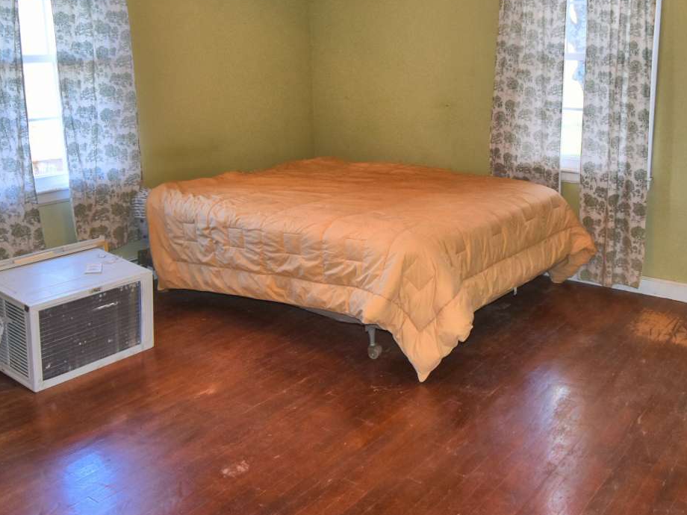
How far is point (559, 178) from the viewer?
4.52 metres

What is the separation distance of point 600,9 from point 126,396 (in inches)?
126

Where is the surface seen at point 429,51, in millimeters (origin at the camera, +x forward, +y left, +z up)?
(4975, -597, 1409)

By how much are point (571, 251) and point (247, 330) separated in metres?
1.92

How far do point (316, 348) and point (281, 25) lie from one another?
104 inches

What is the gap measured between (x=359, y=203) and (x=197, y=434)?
143cm

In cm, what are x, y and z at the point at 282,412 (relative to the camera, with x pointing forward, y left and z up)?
(320, 24, -64)

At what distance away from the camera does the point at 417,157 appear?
5.24 m

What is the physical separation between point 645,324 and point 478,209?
3.74 ft

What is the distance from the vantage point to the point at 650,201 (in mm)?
4233

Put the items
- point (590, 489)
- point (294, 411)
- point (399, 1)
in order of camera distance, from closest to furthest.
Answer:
point (590, 489) → point (294, 411) → point (399, 1)

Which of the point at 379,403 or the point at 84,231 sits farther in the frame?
the point at 84,231

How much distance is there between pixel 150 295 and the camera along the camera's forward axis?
12.4 ft

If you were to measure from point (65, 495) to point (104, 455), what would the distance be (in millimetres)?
249

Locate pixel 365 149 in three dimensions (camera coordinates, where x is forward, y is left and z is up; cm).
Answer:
(552, -18, 81)

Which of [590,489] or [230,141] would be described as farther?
[230,141]

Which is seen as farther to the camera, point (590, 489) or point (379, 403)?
point (379, 403)

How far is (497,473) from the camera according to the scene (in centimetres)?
267

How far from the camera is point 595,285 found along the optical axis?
4.55m

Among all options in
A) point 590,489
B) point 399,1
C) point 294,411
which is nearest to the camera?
point 590,489

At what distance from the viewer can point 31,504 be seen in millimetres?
2682

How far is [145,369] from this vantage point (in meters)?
3.70

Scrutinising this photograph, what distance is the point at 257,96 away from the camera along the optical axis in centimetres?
530
